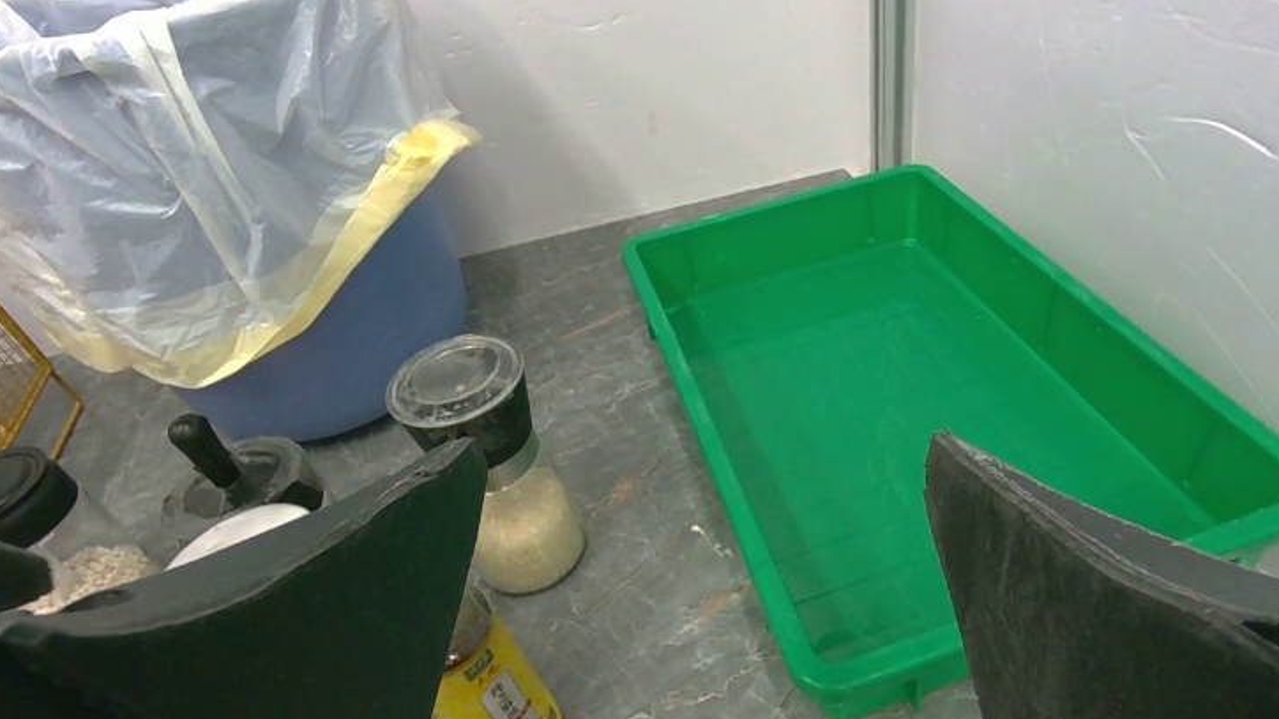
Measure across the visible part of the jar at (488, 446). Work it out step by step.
Physical size ≈ 14.0 cm
Edges: (433, 345), (561, 579)
Apparent size = √((561 - 433)² + (579 - 345)²) = 267 px
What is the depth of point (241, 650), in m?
0.073
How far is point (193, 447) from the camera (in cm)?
32.2
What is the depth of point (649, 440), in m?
0.487
